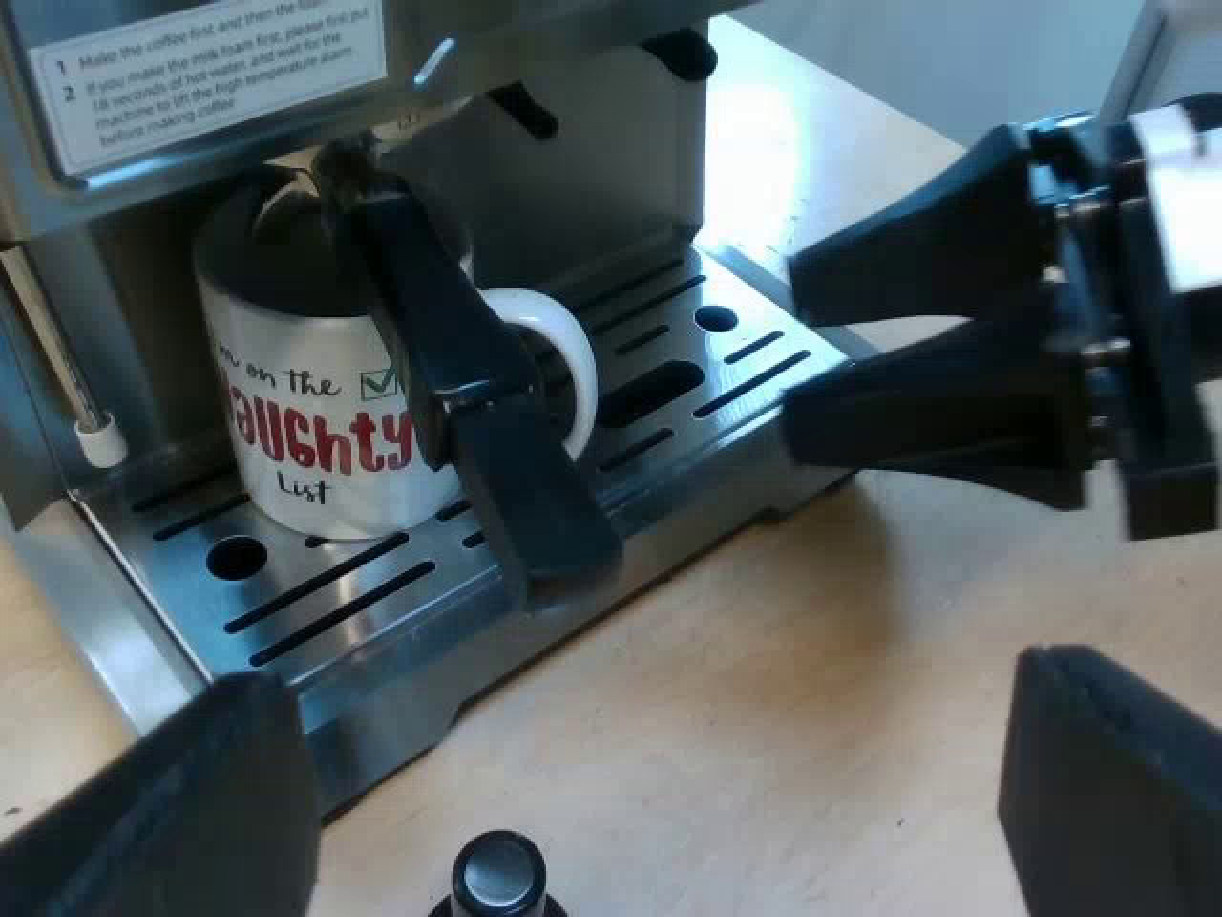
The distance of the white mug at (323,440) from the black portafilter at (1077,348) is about 21.3cm.
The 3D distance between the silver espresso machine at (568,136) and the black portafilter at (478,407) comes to 23.6cm.
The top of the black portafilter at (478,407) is 19.9cm above the table.
